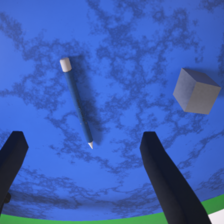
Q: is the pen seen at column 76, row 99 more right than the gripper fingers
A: No
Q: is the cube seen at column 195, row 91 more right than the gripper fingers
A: Yes
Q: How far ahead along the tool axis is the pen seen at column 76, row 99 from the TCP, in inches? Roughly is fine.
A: 3 in
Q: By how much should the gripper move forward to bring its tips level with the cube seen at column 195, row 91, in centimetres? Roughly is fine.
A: 5 cm
